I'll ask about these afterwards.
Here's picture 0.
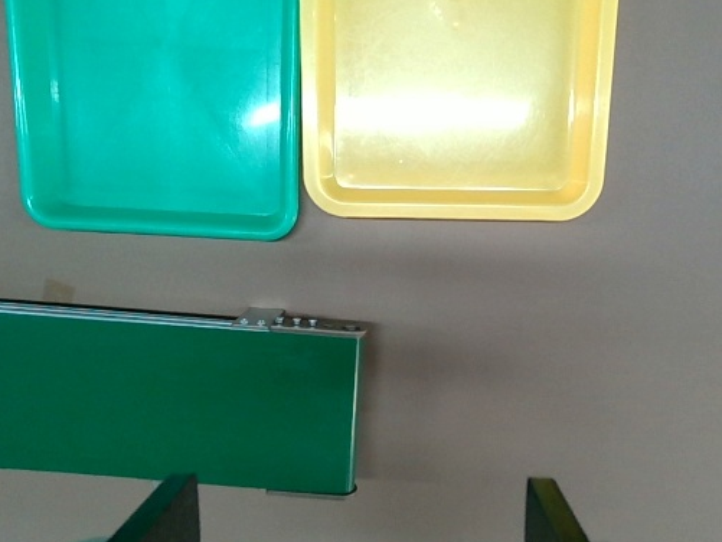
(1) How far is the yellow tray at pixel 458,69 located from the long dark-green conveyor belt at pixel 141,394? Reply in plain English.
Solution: Measured in 3D, the distance from the yellow tray at pixel 458,69 to the long dark-green conveyor belt at pixel 141,394 is 40.4 centimeters.
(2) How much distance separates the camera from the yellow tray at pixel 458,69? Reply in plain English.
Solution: The camera is separated from the yellow tray at pixel 458,69 by 49.9 centimeters.
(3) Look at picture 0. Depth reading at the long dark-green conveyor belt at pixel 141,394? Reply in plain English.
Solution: Looking through the camera, the long dark-green conveyor belt at pixel 141,394 is about 50.5 centimeters away.
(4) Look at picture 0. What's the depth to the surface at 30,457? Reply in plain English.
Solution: Looking through the camera, the surface at 30,457 is about 52.4 centimeters away.
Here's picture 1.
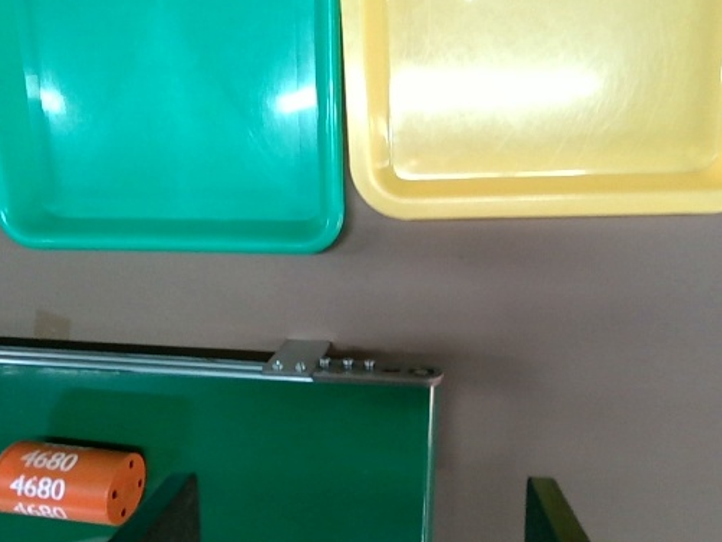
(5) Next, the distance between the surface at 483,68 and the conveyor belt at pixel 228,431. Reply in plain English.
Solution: Straight-line distance, the surface at 483,68 to the conveyor belt at pixel 228,431: 29.2 centimeters.
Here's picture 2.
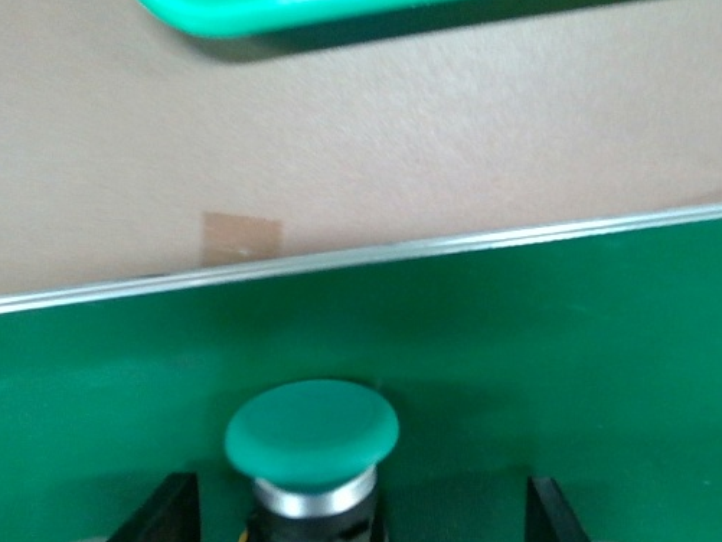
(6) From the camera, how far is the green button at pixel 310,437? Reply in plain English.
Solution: Seen from the camera, the green button at pixel 310,437 lies at a depth of 12.9 centimeters.
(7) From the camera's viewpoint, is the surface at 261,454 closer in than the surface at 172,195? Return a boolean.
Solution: True
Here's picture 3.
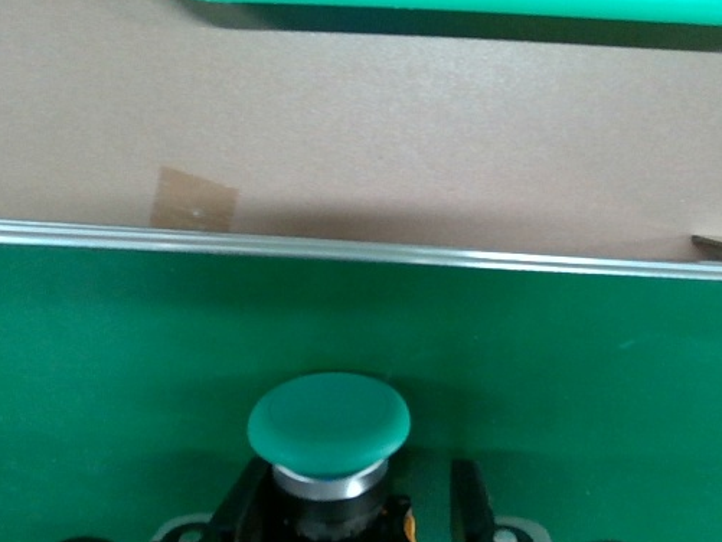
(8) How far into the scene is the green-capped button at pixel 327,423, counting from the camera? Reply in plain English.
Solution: The distance from the camera to the green-capped button at pixel 327,423 is 13.1 centimeters.
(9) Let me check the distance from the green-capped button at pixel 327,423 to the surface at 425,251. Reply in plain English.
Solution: The vector from the green-capped button at pixel 327,423 to the surface at 425,251 has a length of 5.2 centimeters.
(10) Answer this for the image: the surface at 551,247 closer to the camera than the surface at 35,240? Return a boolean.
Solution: False
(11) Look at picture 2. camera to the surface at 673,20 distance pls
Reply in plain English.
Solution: The depth of the surface at 673,20 is 18.5 centimeters.
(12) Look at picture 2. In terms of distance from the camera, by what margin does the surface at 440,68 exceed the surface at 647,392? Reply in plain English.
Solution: Depth-wise, the surface at 440,68 exceeds the surface at 647,392 by 5.6 centimeters.
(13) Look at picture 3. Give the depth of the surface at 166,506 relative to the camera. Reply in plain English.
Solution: From the lens, the surface at 166,506 is about 16.2 centimeters away.
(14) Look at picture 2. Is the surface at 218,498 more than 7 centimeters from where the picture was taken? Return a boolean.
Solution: True
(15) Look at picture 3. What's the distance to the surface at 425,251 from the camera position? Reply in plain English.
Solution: From the lens, the surface at 425,251 is about 15.0 centimeters away.
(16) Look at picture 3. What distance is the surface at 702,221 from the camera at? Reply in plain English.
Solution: Measured from the camera, the surface at 702,221 is 20.2 centimeters away.
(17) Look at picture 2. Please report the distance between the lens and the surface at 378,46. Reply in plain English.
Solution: Measured from the camera, the surface at 378,46 is 19.4 centimeters away.
